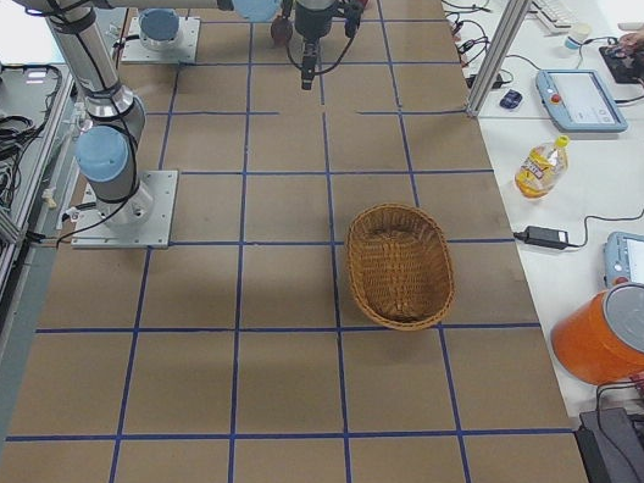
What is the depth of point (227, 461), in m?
0.920
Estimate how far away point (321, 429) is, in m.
0.951
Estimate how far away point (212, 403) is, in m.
0.979
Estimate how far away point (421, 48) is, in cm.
157.9
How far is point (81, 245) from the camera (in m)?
1.176
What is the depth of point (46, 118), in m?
2.321
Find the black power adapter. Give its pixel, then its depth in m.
(554, 238), 1.246 m
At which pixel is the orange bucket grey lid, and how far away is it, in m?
(620, 332), 0.917 m
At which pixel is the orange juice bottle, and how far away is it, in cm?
(543, 165), 126.3 cm
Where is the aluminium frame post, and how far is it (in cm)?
(521, 4), 109.7 cm
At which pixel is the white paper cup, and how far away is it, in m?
(578, 33), 1.627 m
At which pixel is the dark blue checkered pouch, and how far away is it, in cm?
(511, 99), 152.5 cm
